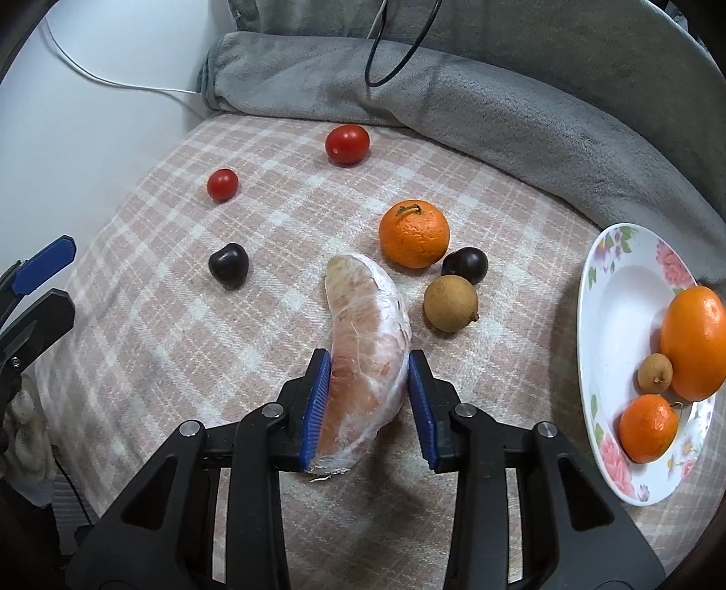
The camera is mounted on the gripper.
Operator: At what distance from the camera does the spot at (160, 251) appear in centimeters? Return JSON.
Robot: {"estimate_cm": 17.1}
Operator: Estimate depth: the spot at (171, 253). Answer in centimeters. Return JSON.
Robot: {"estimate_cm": 16.9}
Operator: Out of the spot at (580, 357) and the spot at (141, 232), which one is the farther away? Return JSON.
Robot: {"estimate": "spot at (141, 232)"}
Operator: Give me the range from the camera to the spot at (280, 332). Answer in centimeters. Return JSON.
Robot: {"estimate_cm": 14.1}
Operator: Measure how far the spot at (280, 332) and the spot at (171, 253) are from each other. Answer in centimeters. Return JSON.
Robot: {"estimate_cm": 11.3}
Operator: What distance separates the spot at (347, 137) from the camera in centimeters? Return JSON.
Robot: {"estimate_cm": 17.8}
